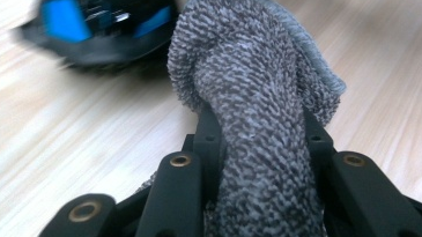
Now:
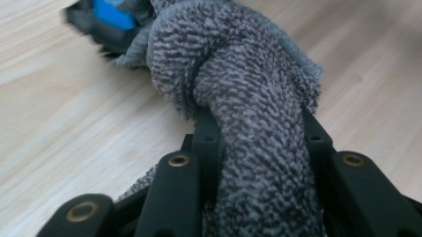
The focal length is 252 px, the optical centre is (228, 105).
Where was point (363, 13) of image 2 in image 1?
[313, 1]
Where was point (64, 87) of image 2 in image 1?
[30, 101]
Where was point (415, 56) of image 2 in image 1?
[364, 36]
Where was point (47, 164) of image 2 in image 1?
[21, 175]
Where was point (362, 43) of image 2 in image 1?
[314, 29]
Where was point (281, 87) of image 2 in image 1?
moved
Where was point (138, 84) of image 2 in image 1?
[102, 91]
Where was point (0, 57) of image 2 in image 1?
out of view
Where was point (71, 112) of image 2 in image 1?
[39, 124]
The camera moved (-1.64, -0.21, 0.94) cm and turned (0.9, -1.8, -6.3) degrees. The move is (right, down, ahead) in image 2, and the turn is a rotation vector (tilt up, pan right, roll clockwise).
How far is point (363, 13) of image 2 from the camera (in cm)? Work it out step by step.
Match in image 1: (313, 1)
Lens distortion: small
Corrected for the turn = (313, 1) rotated by (-0.9, 1.8, 6.3) degrees = (332, 15)
Parallax in x = 332 − 363 = -31 px
Pixels from centre = 332 − 228 = 104 px
Depth = (focal length × move right − pixels from centre × move ahead) ÷ parallax = (252 × (-1.64) − 104 × 0.94) ÷ (-31) = (-413.28 − 97.76) ÷ (-31) = -511.04 ÷ (-31) = 16.5 cm
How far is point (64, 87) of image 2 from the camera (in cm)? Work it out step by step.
Match in image 1: (30, 101)
Lens distortion: small
Corrected for the turn = (30, 101) rotated by (-0.9, 1.8, 6.3) degrees = (44, 84)
Parallax in x = 44 − 64 = -20 px
Pixels from centre = 44 − 228 = -184 px
Depth = (focal length × move right − pixels from centre × move ahead) ÷ parallax = (252 × (-1.64) − (-184) × 0.94) ÷ (-20) = (-413.28 − (-172.96)) ÷ (-20) = -240.32 ÷ (-20) = 12.0 cm
